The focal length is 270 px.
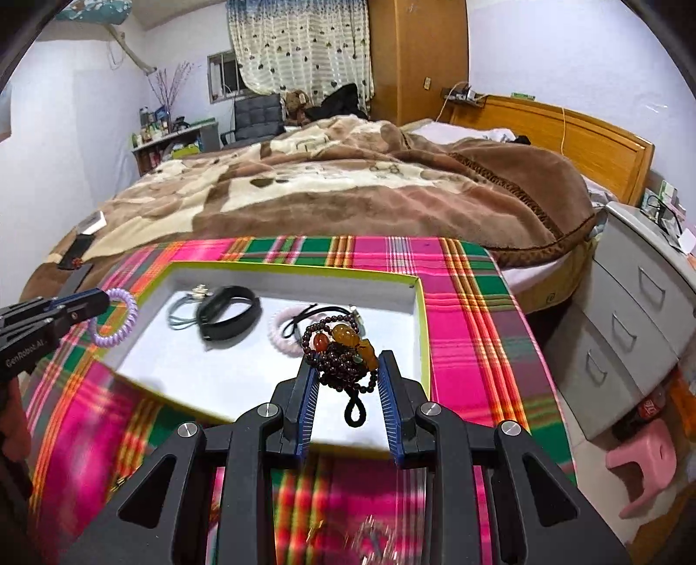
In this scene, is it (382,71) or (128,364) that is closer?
(128,364)

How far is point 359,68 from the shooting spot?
180.3cm

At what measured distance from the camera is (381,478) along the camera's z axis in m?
0.135

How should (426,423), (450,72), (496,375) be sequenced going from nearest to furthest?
1. (426,423)
2. (496,375)
3. (450,72)

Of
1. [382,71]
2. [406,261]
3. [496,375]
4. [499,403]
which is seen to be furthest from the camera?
[382,71]

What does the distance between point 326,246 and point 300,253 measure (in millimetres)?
34

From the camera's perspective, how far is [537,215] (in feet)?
1.720

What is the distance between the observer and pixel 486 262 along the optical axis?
0.306 metres

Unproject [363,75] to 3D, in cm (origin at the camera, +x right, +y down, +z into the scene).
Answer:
(16.0, -196.3, 183.9)

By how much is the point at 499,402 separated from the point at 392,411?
137mm

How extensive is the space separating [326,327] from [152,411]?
0.174 metres

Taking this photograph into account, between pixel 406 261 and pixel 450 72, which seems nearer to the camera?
pixel 406 261

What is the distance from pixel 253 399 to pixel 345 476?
0.086 metres

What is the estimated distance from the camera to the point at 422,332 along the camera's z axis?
193 mm

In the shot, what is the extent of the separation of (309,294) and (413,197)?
47.4cm

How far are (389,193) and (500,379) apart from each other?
1.779ft

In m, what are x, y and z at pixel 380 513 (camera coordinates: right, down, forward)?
(0.020, 0.130, 0.117)

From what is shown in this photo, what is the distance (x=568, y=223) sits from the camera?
0.468 meters

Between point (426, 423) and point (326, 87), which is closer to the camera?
point (426, 423)

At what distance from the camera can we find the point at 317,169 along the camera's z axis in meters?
0.795

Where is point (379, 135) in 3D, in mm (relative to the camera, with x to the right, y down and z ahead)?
(153, -711, 1067)

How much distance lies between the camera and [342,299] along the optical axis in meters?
0.253

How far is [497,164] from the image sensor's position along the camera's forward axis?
2.139ft
